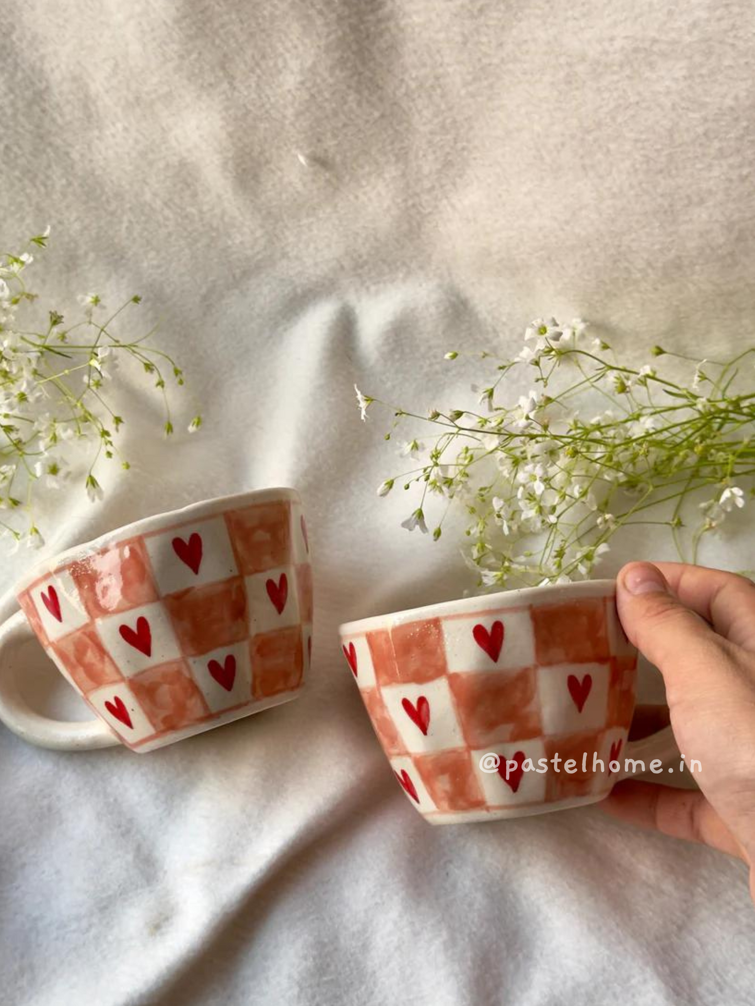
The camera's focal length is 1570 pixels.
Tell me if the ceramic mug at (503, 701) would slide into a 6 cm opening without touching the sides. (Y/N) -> N.
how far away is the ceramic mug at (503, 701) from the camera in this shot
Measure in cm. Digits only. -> 56.0
